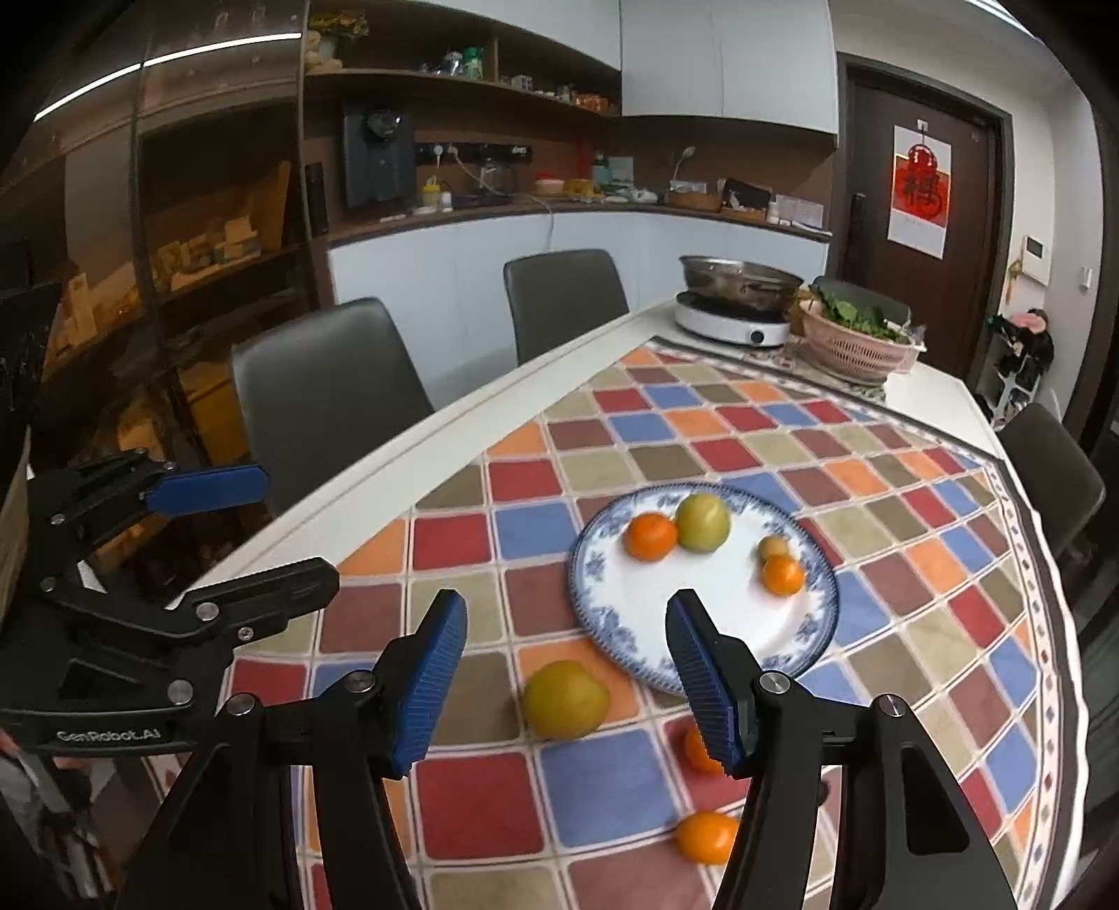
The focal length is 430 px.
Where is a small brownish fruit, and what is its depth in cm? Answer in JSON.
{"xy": [771, 547], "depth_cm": 32.2}
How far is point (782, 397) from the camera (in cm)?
59.0
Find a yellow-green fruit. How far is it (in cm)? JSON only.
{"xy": [565, 701], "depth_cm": 20.8}
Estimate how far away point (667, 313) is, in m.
0.93
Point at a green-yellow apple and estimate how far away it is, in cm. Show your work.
Pixel: (703, 522)
Opposite edges: (702, 493), (702, 554)
Span in the image = 554 - 493 = 61 px
Real span ≈ 4.9 cm
Depth = focal length · real span / span in the image = 430 · 4.9 / 61 = 34.5 cm
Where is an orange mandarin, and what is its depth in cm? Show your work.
Pixel: (651, 536)
Opposite edges: (630, 556), (669, 518)
Span in the image = √((669 - 630)² + (556 - 518)²) = 54 px
Real span ≈ 4.3 cm
Depth = focal length · real span / span in the image = 430 · 4.3 / 54 = 34.2 cm
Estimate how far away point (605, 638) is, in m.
0.27
